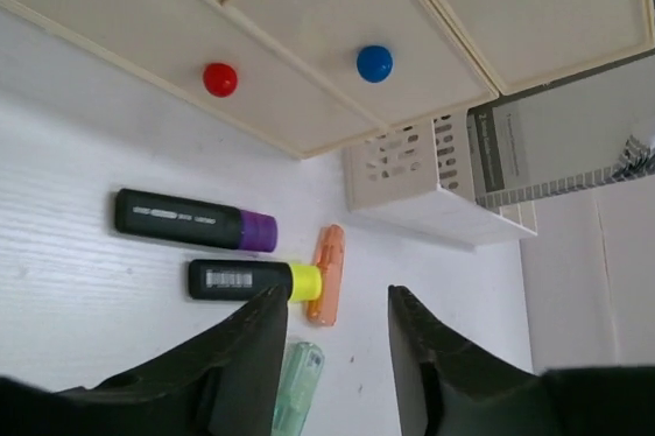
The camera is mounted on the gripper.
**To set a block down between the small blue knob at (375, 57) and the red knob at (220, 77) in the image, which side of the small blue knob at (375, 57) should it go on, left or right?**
left

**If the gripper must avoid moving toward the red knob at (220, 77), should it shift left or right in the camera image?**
right

